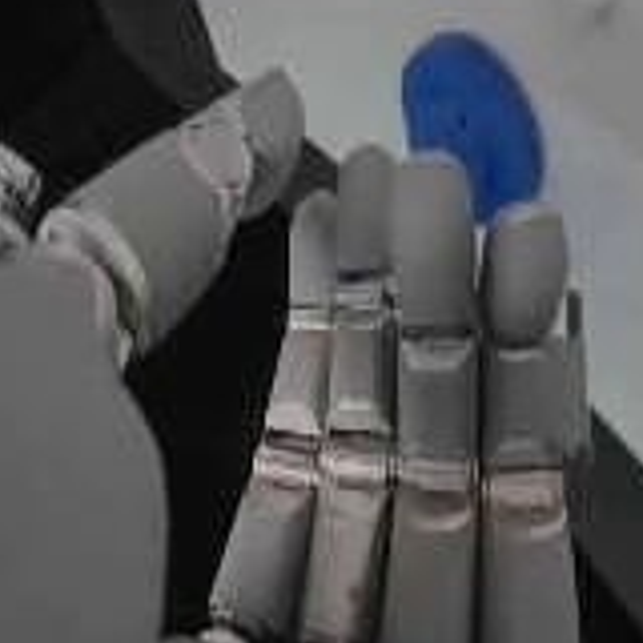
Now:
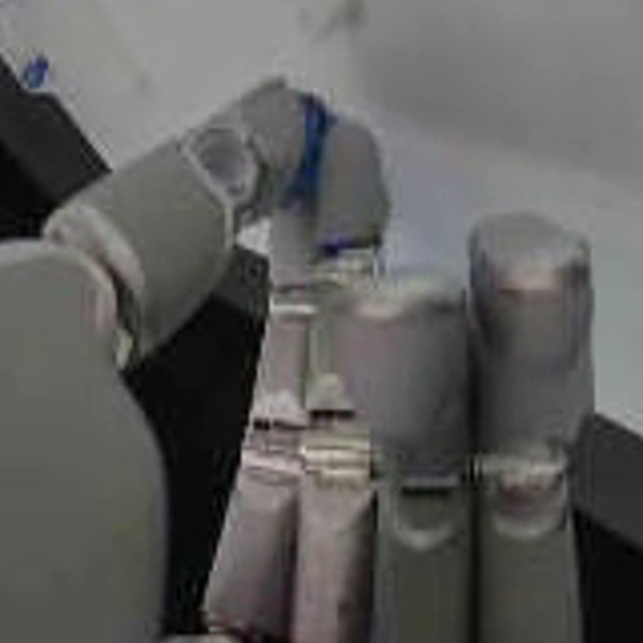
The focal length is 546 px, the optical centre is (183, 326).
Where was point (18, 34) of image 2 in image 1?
out of view
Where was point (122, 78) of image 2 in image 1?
out of view
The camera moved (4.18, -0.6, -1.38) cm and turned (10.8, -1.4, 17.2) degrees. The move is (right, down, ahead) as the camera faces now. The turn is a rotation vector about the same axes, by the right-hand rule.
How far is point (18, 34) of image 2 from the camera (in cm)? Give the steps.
Match in image 1: out of view, so can't triangulate
Depth ≈ 28.2 cm
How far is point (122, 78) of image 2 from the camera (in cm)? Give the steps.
Match in image 1: out of view, so can't triangulate
Depth ≈ 25.1 cm
